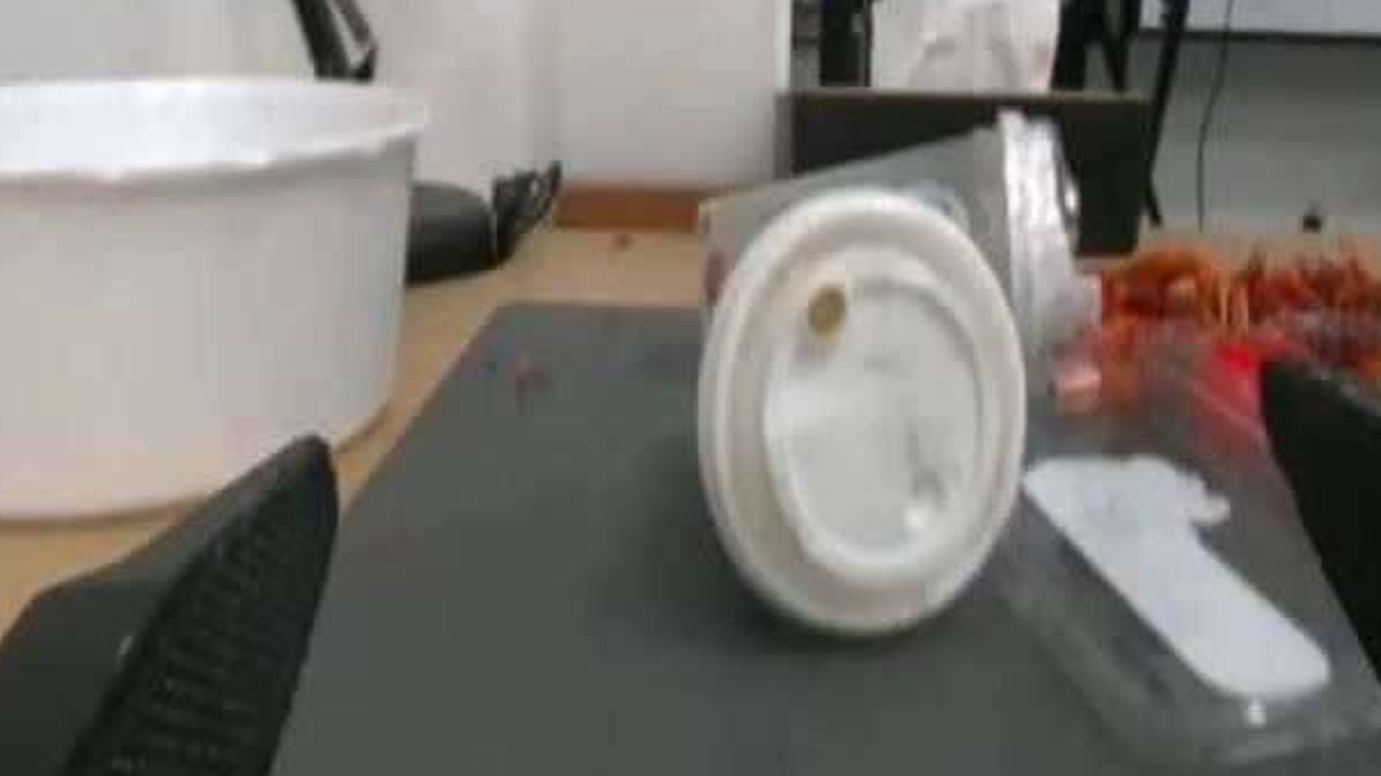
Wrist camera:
- the white-lidded cup breadth: 88 millimetres
- farther from viewpoint the white bowl vs the white-lidded cup: the white bowl
- the white-lidded cup to the white bowl straight line: 231 millimetres
